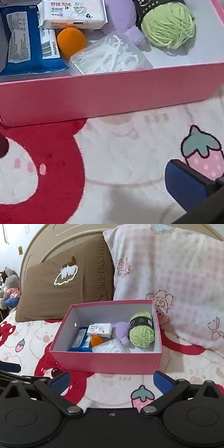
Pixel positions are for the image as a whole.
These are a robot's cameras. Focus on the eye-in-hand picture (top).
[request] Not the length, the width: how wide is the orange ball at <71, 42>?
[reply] 36 mm
